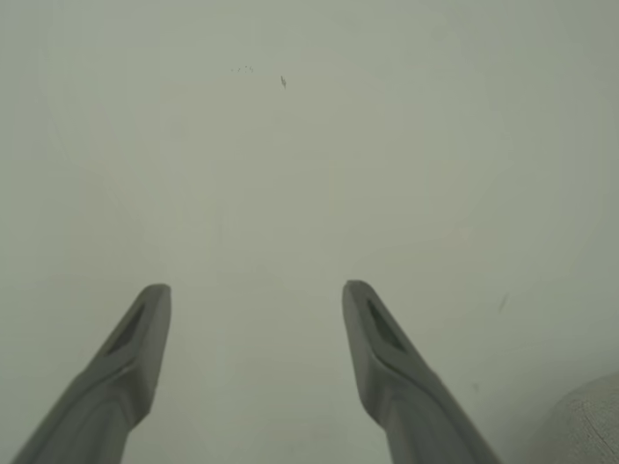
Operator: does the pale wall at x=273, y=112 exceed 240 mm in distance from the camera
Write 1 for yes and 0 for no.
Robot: 1
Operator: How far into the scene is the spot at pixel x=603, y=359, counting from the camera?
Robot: 419 mm
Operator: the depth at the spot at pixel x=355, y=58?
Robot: 382 mm
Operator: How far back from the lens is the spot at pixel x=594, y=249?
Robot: 401 mm
